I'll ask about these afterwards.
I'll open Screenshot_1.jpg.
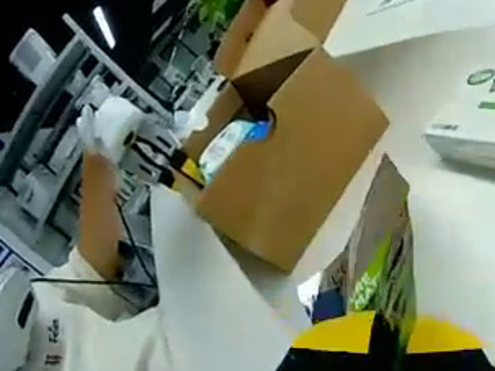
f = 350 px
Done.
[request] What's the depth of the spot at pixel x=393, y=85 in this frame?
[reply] About 0.302 metres.
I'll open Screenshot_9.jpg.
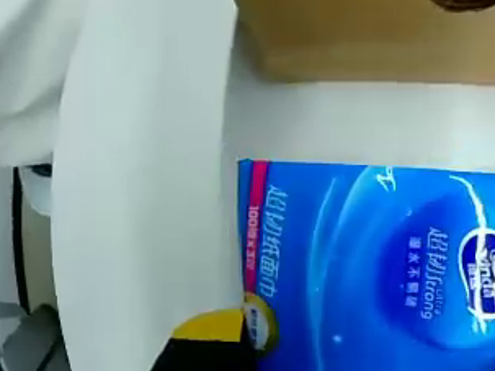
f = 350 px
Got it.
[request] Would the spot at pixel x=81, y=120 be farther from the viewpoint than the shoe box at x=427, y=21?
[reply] yes
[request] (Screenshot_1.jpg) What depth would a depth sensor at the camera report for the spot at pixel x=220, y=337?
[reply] Maybe 0.305 metres.
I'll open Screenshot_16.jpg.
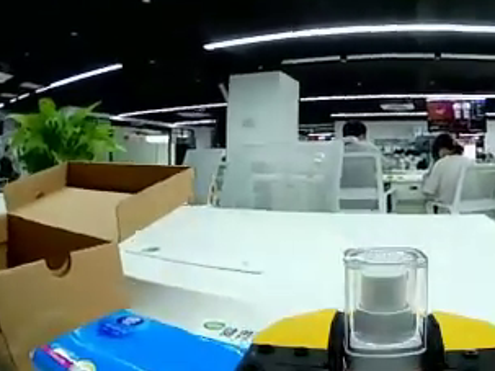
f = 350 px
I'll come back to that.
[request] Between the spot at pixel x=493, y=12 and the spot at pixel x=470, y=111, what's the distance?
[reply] Roughly 1.293 metres in a straight line.
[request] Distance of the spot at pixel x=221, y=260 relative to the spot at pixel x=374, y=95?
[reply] Somewhere around 4.574 metres.
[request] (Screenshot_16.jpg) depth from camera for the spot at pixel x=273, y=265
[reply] Around 0.551 metres.
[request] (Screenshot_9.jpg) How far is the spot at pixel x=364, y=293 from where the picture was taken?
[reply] It's 0.073 metres away.
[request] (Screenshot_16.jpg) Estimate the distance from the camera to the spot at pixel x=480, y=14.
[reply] Close to 2.764 metres.
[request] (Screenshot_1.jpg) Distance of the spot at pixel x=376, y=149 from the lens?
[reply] Somewhere near 0.262 metres.
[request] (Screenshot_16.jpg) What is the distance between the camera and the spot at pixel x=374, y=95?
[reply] Depth: 4.531 metres.
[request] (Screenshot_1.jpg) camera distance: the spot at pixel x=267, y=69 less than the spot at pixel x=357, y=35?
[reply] yes
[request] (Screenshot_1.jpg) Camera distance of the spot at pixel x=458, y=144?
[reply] The depth is 0.160 metres.
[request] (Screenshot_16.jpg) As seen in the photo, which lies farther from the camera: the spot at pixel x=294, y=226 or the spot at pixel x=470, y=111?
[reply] The spot at pixel x=470, y=111 is the more distant one.
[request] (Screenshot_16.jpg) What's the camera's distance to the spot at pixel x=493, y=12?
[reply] About 2.664 metres from the camera.
